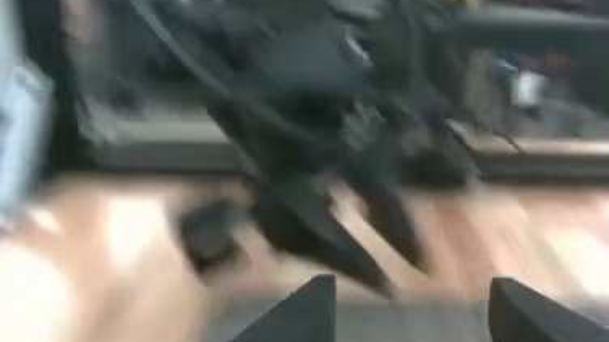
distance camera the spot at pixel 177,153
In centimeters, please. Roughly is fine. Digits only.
59

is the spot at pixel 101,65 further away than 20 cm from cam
yes

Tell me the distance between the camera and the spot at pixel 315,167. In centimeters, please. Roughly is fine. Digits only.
31

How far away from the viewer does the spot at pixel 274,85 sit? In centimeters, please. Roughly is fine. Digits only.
29

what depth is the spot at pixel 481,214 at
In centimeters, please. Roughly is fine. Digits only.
47

